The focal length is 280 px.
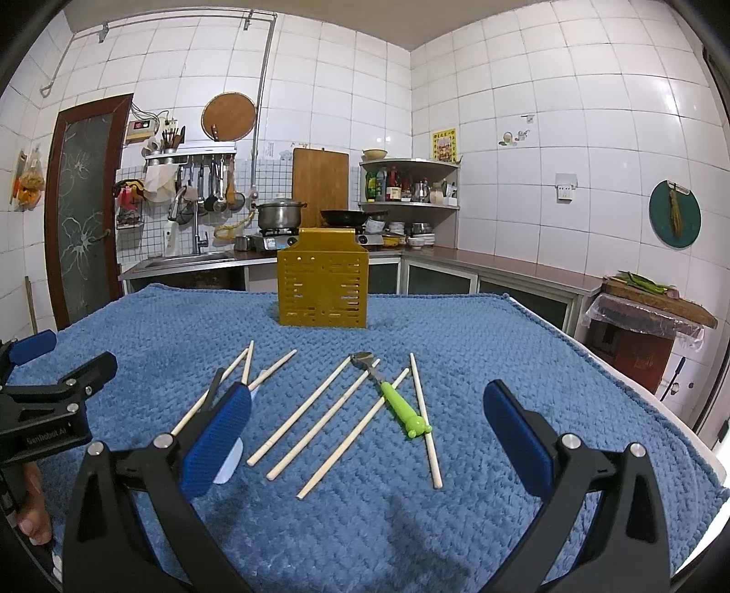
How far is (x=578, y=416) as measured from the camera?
0.227 meters

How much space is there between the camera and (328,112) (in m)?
1.738

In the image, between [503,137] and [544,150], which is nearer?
[544,150]

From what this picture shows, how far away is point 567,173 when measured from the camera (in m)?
1.180

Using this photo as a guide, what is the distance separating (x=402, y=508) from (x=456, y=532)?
0.140 feet

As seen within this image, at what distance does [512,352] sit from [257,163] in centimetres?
179.5

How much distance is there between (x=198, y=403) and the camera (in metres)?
0.239

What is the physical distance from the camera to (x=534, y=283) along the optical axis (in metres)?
0.979

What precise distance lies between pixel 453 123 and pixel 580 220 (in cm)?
120.5

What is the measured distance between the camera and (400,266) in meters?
1.663

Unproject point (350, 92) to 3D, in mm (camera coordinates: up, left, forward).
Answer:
(1626, 122, 1769)

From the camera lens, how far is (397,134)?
2.095 m

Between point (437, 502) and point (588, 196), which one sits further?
point (588, 196)

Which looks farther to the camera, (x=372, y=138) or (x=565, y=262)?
(x=372, y=138)

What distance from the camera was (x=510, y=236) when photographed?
160.6 cm

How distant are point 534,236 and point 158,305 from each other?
5.958 feet

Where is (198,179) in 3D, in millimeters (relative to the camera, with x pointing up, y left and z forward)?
(730, 1011, 1372)
